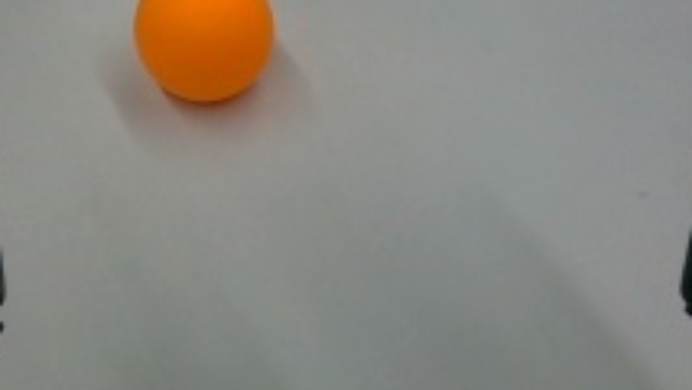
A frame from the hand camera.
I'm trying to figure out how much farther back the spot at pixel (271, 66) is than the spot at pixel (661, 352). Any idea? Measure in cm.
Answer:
3.2 centimeters
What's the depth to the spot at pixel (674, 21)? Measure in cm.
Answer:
26.0 centimeters
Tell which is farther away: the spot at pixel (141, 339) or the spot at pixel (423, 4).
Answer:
the spot at pixel (423, 4)
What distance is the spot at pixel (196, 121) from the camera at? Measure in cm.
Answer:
20.3 centimeters
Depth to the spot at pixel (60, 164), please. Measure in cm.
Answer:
18.9 centimeters
